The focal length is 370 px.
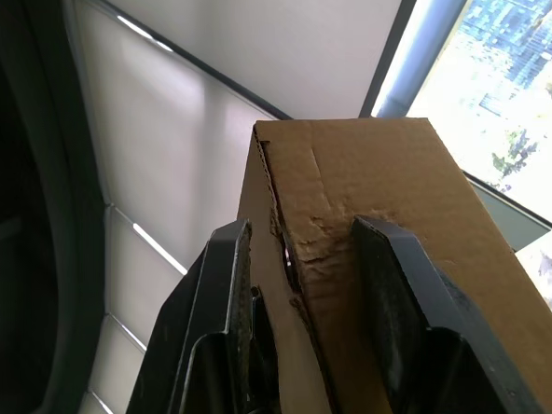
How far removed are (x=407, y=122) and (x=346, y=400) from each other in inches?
3.91

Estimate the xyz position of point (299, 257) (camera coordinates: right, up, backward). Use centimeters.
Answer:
(0.6, -1.3, -9.7)

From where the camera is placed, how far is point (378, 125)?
0.430 feet

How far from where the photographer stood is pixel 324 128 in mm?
125

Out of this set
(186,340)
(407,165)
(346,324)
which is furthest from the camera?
(407,165)

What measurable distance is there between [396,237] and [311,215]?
0.029 m

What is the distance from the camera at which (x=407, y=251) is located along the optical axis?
0.076m

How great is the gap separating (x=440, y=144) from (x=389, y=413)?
9.8 centimetres

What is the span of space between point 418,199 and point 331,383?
63mm

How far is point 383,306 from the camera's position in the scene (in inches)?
3.06

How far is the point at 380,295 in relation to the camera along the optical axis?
0.260ft

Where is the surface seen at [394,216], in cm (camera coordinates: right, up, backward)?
(3.6, -0.3, -10.9)

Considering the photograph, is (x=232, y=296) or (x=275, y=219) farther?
(x=275, y=219)

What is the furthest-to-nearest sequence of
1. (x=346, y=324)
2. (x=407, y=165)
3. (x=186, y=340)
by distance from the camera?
(x=407, y=165), (x=346, y=324), (x=186, y=340)

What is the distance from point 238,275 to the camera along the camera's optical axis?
7.5cm

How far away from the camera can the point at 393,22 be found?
2.799 feet

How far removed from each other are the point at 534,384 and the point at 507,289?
1.03 inches

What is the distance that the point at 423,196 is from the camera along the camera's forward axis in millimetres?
115

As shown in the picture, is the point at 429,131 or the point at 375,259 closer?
the point at 375,259

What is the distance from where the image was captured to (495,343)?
0.062 meters

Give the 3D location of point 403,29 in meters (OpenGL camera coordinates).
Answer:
(0.301, 0.419, -0.846)

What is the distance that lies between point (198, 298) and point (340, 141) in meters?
0.076

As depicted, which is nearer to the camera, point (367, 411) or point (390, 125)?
point (367, 411)
